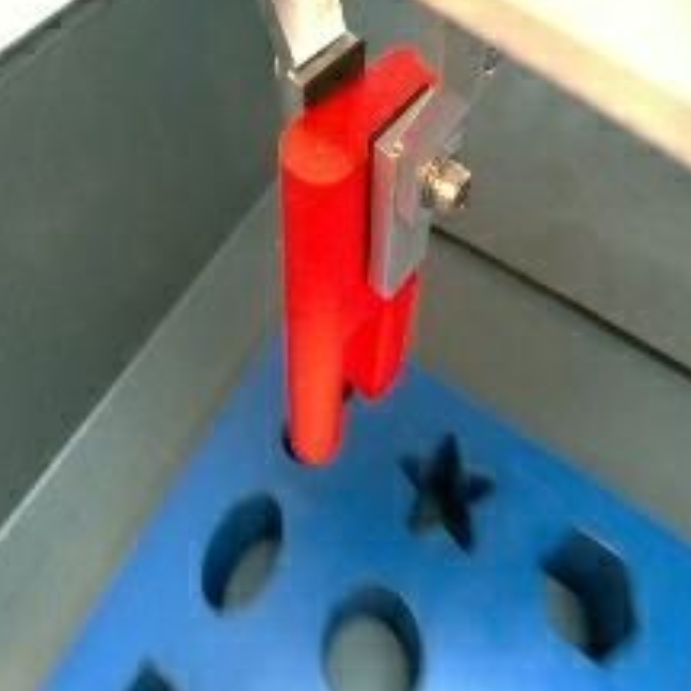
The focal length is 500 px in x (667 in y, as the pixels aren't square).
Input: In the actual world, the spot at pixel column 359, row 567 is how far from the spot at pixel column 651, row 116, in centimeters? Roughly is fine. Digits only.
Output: 19
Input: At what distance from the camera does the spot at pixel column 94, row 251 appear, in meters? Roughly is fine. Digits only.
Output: 0.29
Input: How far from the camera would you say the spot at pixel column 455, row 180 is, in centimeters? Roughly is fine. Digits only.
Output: 11
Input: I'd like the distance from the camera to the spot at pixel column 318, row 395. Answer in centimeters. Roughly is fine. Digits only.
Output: 17
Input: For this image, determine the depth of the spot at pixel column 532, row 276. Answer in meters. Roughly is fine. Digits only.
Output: 0.36
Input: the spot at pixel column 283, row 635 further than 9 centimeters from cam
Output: Yes
